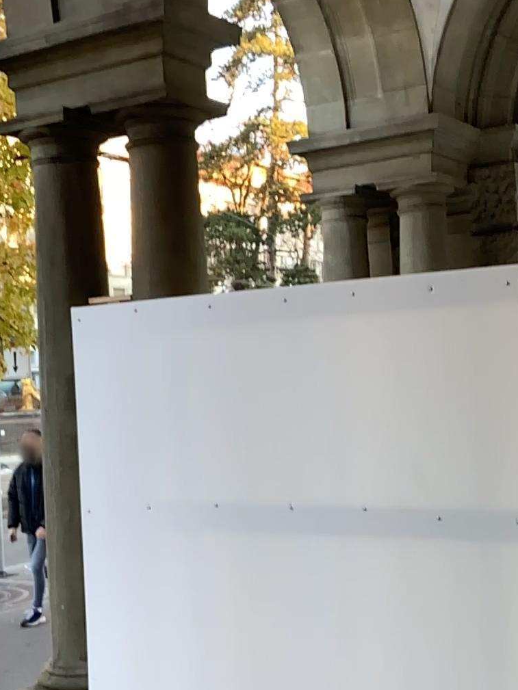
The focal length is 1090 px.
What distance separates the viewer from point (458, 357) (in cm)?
438

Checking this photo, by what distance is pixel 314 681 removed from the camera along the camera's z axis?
4.75 metres

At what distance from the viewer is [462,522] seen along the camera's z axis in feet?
14.3

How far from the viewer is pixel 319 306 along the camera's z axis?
4755 millimetres

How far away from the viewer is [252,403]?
495 centimetres

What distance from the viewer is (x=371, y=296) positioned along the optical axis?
181 inches

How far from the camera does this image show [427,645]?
4446 mm

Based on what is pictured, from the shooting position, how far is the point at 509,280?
4.27m
